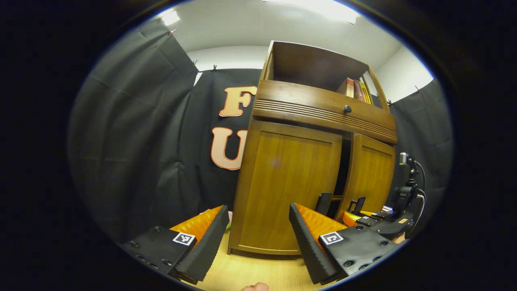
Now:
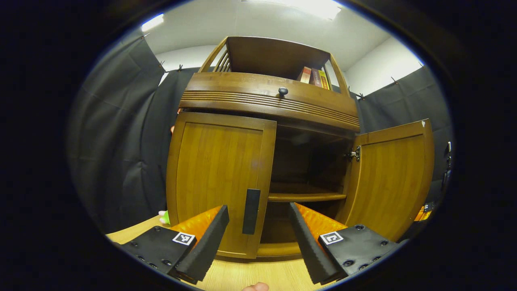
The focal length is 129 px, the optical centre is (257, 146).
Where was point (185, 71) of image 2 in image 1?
[220, 72]
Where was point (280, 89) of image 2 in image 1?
[345, 107]
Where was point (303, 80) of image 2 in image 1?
[348, 92]
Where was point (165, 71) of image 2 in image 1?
[199, 71]
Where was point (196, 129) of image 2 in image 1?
[273, 139]
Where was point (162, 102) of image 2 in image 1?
[200, 103]
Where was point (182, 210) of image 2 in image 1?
[251, 216]
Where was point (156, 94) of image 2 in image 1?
[192, 94]
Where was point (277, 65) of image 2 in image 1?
[320, 73]
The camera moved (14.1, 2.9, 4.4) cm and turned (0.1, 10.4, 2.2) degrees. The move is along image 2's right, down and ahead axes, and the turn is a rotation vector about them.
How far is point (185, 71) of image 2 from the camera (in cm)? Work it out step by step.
In image 1: (220, 72)
Lens distortion: too large to triangulate
Depth by eye ≈ 90.8 cm
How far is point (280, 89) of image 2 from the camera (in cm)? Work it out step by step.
In image 1: (345, 107)
Lens distortion: too large to triangulate
Depth by eye ≈ 31.4 cm
